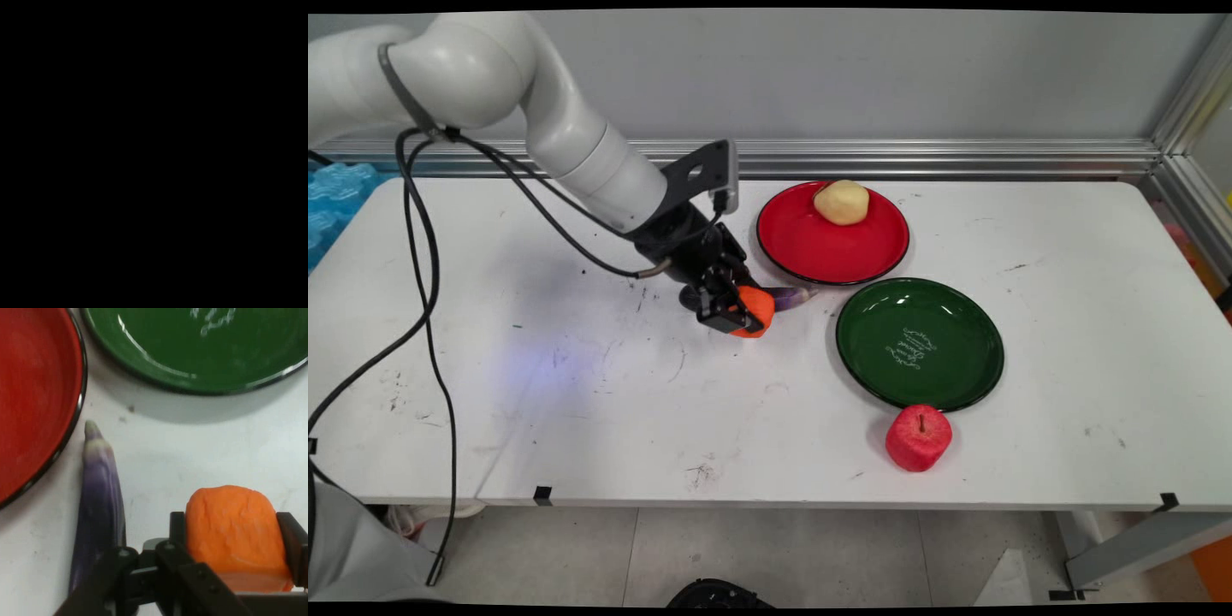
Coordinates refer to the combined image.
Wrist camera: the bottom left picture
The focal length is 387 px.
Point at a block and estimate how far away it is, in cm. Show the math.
Location: (233, 530)
Edge pixels: (187, 541), (281, 537)
Span in the image = √((281 - 187)² + (541 - 537)²) = 94 px
Actual span ≈ 3.9 cm
Distance = focal length × actual span / span in the image = 387 × 3.9 / 94 = 16.1 cm
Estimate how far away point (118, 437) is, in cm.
30.3
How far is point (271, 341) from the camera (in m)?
0.32
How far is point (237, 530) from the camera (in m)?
0.16
